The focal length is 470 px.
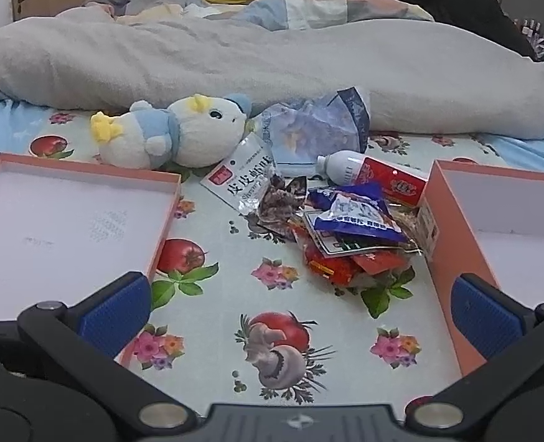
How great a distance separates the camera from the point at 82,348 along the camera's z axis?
0.080 metres

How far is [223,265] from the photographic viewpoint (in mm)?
580

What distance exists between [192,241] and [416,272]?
29.9cm

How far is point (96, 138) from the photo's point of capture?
0.633m

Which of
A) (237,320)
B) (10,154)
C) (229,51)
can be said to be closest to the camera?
(237,320)

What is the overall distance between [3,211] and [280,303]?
0.407m

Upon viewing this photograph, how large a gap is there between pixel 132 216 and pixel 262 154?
225 millimetres

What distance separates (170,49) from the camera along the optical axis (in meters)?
0.902

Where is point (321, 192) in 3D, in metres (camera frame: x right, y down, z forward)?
(0.072, -0.042, 0.682)

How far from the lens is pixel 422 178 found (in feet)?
2.325

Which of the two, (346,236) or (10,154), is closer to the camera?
(346,236)

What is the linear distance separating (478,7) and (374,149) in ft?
2.666

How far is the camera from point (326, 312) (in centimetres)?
53.4

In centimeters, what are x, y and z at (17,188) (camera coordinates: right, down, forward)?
(-38.5, -3.9, 62.9)

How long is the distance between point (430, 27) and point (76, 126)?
2.970 feet

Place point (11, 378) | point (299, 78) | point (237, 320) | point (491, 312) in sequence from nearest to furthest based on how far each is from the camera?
1. point (11, 378)
2. point (491, 312)
3. point (237, 320)
4. point (299, 78)

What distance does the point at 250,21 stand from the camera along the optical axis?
1.175 meters

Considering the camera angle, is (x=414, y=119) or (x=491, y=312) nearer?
(x=491, y=312)

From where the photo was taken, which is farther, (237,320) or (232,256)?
(232,256)

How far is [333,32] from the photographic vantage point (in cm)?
112.6

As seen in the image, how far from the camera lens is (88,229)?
593mm

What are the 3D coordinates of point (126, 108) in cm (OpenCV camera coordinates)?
(-27.6, -20.4, 82.5)
